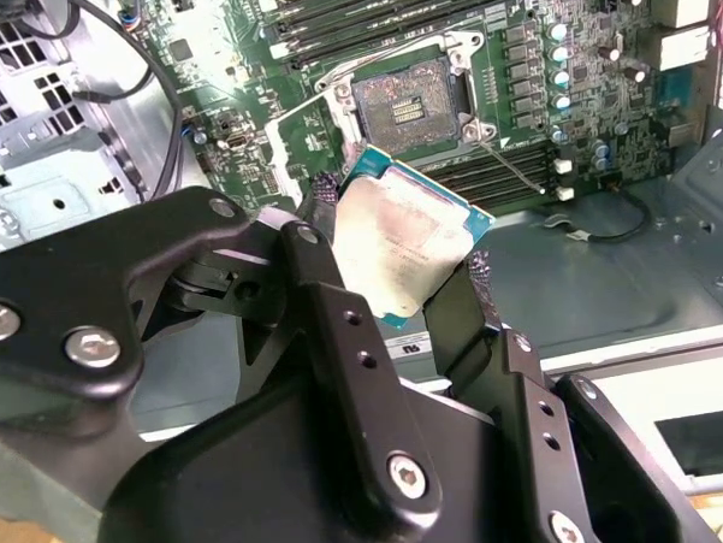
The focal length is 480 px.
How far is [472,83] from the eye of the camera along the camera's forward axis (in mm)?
286

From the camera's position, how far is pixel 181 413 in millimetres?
259

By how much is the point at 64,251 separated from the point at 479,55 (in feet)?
0.88

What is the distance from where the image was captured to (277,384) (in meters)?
0.08

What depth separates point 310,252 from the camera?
0.10 metres

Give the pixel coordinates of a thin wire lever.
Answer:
[516, 172]

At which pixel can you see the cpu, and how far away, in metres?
(412, 249), 0.145 metres

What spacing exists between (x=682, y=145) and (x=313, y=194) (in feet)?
0.90

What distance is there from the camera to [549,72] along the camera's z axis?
28.4cm

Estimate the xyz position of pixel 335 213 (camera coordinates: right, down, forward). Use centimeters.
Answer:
(-0.7, -1.6, 12.9)

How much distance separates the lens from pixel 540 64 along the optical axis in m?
0.28

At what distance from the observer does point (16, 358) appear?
5.5cm

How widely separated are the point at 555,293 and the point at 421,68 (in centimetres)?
15.2

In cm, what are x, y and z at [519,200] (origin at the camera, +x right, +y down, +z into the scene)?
(10.9, -4.9, 33.3)

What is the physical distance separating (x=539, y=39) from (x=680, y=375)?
0.20m

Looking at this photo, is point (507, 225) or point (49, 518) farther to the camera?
point (507, 225)

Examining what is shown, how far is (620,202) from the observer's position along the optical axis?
1.034ft

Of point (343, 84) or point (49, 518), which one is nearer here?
point (49, 518)

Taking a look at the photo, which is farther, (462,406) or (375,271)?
(375,271)
